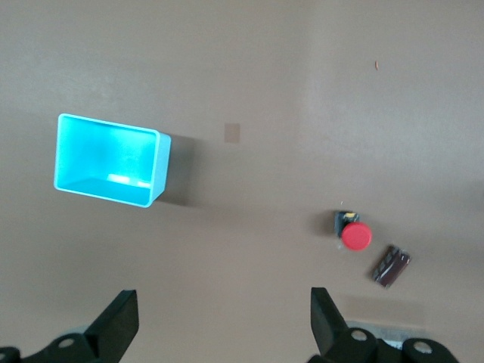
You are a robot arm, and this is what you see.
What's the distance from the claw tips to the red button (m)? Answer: 0.268 metres
